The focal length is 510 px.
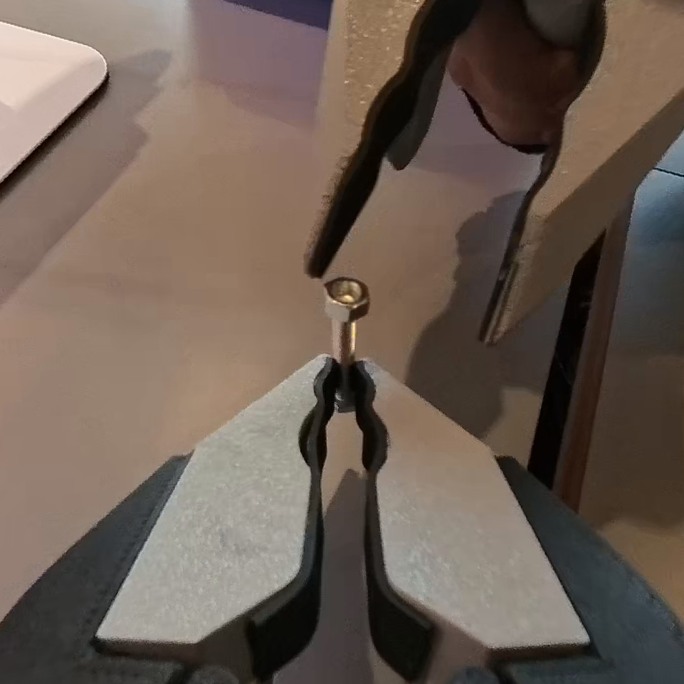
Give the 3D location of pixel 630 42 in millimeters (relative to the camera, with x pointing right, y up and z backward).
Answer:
(54, 54, -102)

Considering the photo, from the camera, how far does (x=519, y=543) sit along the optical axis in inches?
2.91

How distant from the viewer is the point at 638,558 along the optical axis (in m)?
0.164

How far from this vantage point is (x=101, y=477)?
0.177 m

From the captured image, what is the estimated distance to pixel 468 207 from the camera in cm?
26.1

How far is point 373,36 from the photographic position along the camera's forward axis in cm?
11.5

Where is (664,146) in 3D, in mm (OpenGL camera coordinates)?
(62, 36, -102)

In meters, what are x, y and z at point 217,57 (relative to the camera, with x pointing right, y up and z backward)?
(-0.073, 0.163, -0.327)

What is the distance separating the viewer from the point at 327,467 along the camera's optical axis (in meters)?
0.181

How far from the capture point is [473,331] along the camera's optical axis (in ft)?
0.717

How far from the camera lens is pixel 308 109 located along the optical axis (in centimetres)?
30.2

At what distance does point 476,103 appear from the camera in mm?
195
